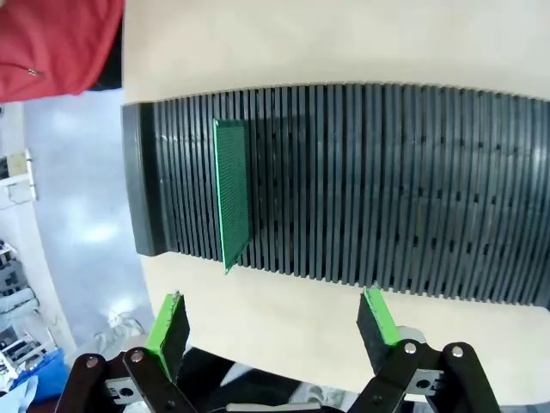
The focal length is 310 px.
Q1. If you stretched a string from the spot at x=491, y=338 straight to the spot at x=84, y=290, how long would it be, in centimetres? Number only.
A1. 291.3

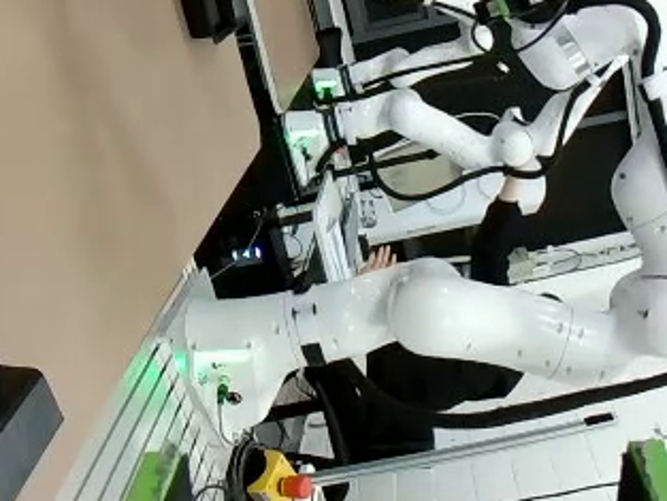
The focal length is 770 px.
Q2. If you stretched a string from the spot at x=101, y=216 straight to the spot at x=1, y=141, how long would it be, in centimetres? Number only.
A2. 13.2

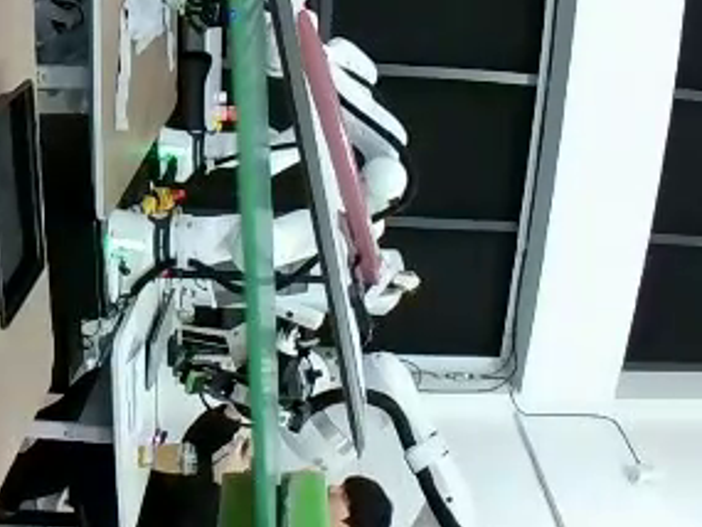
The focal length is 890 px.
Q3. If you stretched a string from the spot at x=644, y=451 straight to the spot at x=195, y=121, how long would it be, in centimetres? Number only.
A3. 342.1

